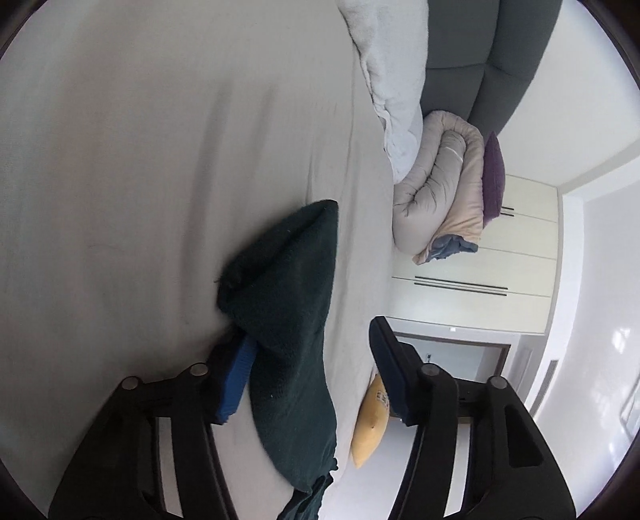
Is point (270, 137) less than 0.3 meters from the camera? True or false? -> true
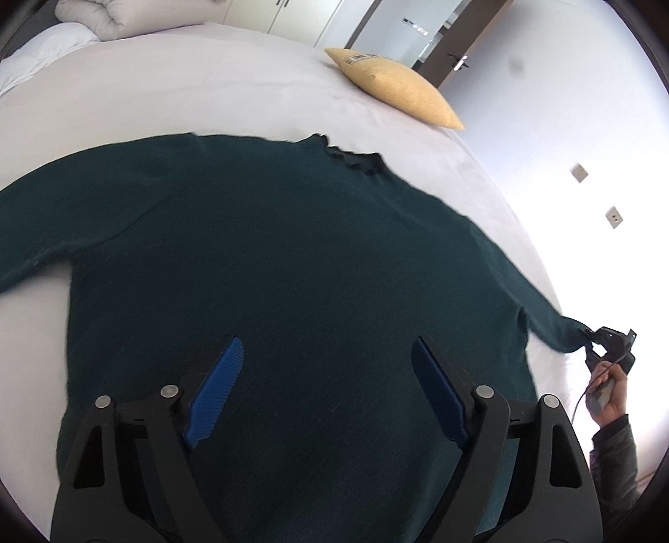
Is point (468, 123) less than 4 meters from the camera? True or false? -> true
